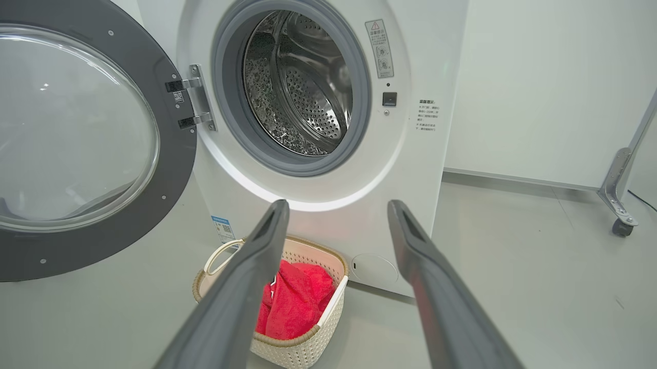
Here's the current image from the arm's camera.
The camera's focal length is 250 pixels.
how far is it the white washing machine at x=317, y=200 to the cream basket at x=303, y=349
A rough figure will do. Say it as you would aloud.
twenty-seven centimetres
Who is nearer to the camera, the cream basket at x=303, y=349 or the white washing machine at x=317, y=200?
the cream basket
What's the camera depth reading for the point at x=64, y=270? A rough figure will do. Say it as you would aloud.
thirty-seven centimetres
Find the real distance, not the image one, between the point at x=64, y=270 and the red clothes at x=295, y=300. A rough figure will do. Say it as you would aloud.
thirty-seven centimetres
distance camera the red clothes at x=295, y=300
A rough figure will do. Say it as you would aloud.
forty-five centimetres
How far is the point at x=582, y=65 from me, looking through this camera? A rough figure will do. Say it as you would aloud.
sixty-six centimetres
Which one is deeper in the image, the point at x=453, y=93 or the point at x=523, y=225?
the point at x=523, y=225
